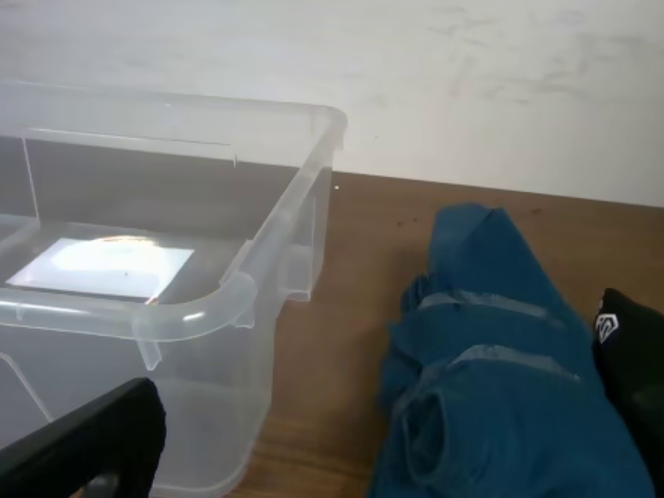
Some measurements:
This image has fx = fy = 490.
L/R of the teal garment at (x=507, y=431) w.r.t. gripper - Right.
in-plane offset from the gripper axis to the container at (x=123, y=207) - 25.9 cm to the left / 10.3 cm down.
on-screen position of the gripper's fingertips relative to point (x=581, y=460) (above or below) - Above.
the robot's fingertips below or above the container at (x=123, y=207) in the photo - Below.
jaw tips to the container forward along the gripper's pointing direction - 35.0 cm.
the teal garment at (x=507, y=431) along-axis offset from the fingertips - 7.4 cm.
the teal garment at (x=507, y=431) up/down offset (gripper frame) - 8.8 cm down.
